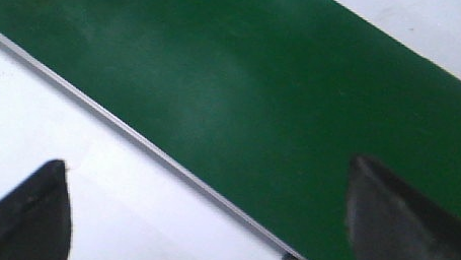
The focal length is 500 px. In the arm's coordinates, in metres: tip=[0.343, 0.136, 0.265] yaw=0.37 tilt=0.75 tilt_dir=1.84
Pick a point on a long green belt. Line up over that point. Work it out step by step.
Long green belt: pixel (236, 66)
Where the gripper would land: (185, 240)
Error right in the image ~ 0.028 m
Error up in the image ~ 0.097 m
Image right, in the arm's axes = (cos(yaw), sin(yaw)) = (cos(0.37), sin(0.37)) = (0.932, 0.362)
Image up, in the arm's axes = (-sin(yaw), cos(yaw)) = (-0.362, 0.932)
Move = error right * image right + error up * image up = 0.028 * (0.932, 0.362) + 0.097 * (-0.362, 0.932) = (-0.009, 0.101) m
Target = tip + move = (0.343, 0.136) + (-0.009, 0.101) = (0.334, 0.237) m
Length of the move = sqrt((-0.009)**2 + 0.101**2) = 0.101 m
Lined up to begin with (within 0.02 m)? 0.101 >= 0.02, so no
